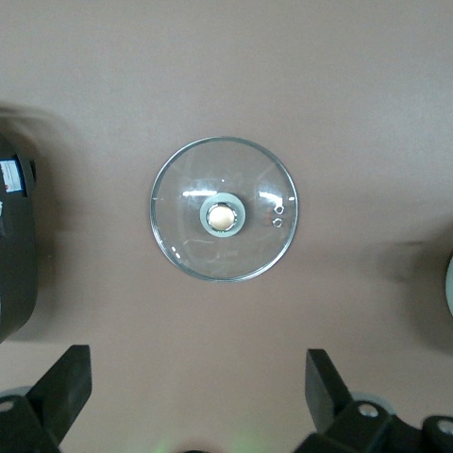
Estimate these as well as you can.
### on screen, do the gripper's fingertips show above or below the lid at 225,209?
below

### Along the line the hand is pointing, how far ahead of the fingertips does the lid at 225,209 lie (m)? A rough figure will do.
about 0.38 m

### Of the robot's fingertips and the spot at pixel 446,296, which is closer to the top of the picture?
the spot at pixel 446,296

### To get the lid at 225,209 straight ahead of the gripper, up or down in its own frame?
up

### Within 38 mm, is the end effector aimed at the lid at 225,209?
no

